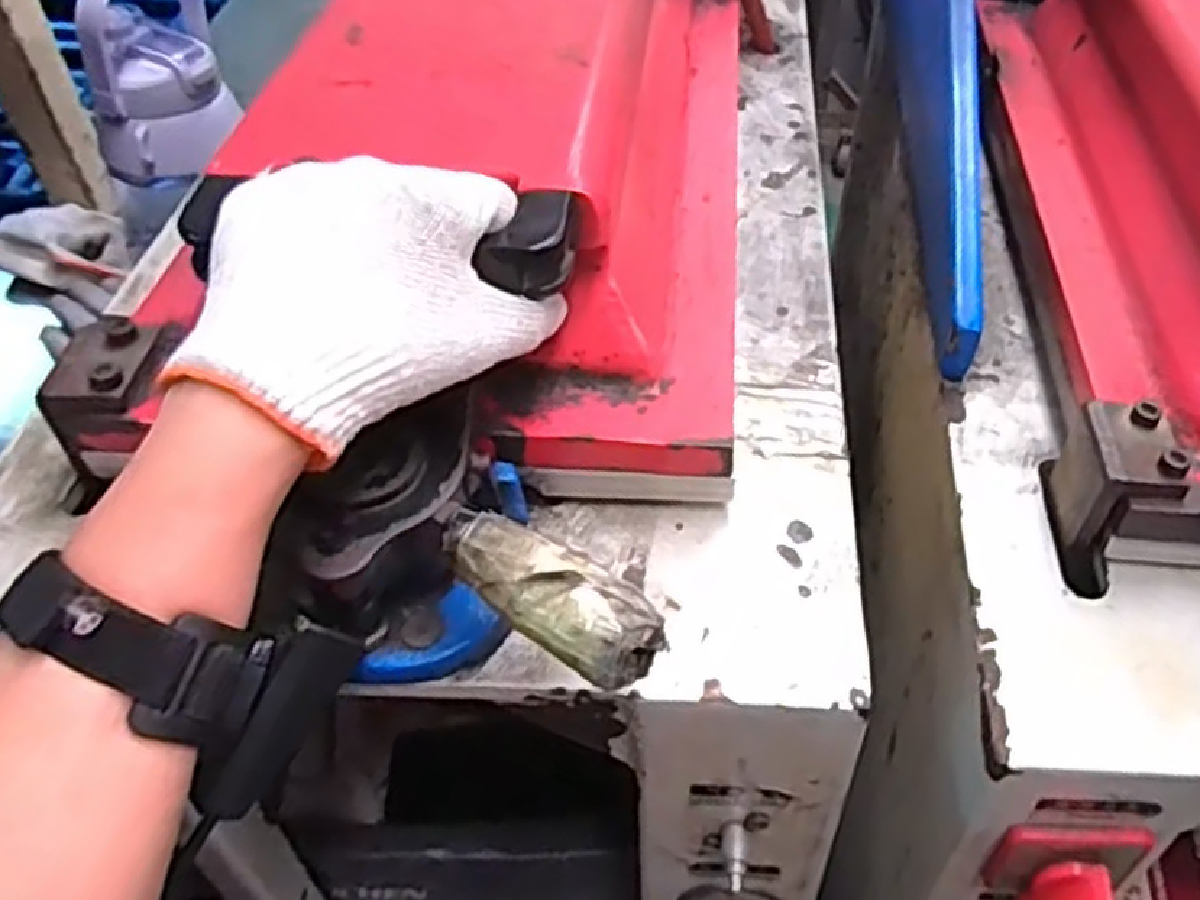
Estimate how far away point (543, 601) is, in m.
0.342
